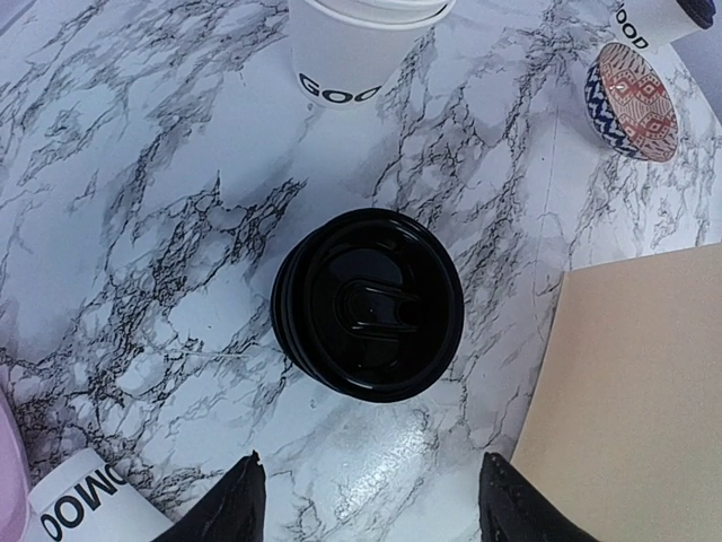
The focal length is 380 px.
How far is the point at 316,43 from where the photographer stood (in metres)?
0.17

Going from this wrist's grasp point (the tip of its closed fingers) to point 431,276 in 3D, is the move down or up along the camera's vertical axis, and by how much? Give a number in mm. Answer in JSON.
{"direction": "up", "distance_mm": 54}

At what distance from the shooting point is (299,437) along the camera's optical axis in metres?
0.23

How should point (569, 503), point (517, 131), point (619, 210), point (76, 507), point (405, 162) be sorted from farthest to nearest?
point (619, 210), point (517, 131), point (405, 162), point (569, 503), point (76, 507)

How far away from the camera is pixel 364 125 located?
0.25 metres

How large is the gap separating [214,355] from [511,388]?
215 millimetres

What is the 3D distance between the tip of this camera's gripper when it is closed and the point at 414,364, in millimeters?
93

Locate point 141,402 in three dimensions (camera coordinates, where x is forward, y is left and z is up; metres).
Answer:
(0.211, 0.149, -0.081)

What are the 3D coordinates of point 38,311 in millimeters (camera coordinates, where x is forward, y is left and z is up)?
(196, 229, -22)

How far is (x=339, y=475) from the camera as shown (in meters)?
0.24

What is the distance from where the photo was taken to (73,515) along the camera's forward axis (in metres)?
0.14

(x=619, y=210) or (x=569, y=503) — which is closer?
(x=569, y=503)

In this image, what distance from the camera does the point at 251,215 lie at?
233mm

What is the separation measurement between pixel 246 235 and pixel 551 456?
25.4 centimetres

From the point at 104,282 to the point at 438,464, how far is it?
0.27 m

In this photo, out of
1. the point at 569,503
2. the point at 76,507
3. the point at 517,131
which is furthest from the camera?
the point at 517,131

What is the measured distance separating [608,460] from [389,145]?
0.25 meters

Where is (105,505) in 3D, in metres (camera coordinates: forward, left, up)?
(0.156, 0.151, -0.130)

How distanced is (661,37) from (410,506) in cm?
53.7

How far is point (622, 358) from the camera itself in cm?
19.2

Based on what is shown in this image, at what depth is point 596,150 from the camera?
30.1cm

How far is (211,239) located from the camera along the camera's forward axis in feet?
0.74

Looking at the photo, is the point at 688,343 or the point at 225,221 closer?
the point at 688,343

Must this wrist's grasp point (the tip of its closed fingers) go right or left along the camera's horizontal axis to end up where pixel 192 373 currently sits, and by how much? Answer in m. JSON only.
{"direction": "left", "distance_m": 0.113}

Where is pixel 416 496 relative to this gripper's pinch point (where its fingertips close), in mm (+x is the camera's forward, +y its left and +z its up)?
(157, -35, -108)

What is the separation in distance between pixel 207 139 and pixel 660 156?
1.231ft

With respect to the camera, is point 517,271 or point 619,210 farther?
point 619,210
